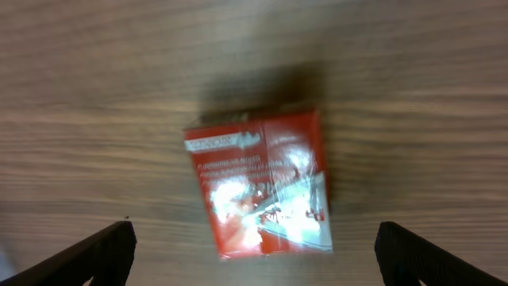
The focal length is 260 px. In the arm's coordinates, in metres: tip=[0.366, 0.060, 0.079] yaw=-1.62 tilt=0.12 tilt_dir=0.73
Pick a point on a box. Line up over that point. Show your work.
Box: pixel (255, 149)
Spot straight below the gripper: (258, 178)
Gap right in the image ≈ -0.002 m
Gap up in the image ≈ 0.016 m
Image right, in the arm's axes = (cos(yaw), sin(yaw)) = (cos(-1.62), sin(-1.62)) = (-0.049, -0.999)
Image up, in the arm's axes = (-sin(yaw), cos(yaw)) = (0.999, -0.049)
Move = gap right × image right + gap up × image up = -0.002 × (-0.049, -0.999) + 0.016 × (0.999, -0.049) = (0.016, 0.001) m
Goal = tip + move = (0.366, 0.060) + (0.016, 0.001) = (0.382, 0.061) m
Length of the move = √(0.016² + 0.001²) = 0.016 m
Lined up already (within 0.02 m)? 0.016 < 0.02, so yes
